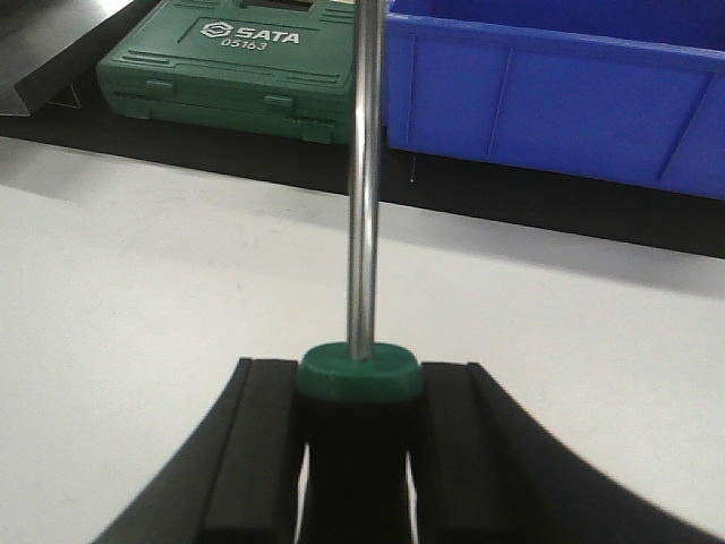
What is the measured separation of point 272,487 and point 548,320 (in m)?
0.537

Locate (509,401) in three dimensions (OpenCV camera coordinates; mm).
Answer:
(26, 27, 100)

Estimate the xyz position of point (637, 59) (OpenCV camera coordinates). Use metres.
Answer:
(0.263, -0.184, 0.545)

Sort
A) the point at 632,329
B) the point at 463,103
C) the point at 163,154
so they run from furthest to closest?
the point at 163,154 → the point at 463,103 → the point at 632,329

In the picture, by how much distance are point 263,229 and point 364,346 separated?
568 millimetres

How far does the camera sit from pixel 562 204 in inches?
26.20

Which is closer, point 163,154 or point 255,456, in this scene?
point 255,456

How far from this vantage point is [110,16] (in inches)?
30.55

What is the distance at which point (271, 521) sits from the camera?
7.0cm

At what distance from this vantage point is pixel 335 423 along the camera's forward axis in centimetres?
10.5

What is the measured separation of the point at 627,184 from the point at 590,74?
0.527 ft

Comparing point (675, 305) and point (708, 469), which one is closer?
point (708, 469)

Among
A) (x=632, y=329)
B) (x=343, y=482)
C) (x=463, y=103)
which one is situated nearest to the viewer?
(x=343, y=482)

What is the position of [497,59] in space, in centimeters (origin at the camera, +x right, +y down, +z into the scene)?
(14.0, -19.9, 58.6)

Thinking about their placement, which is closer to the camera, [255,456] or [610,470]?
[255,456]

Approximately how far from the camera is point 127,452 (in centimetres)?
47.4

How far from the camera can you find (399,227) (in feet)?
2.194

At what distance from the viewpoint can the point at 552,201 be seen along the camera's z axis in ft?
2.190

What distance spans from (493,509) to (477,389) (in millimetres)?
31

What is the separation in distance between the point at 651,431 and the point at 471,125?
14.36 inches

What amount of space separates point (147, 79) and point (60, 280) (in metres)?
0.273

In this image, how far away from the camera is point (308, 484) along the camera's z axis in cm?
10.4

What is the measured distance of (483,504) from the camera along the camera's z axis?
7.7cm
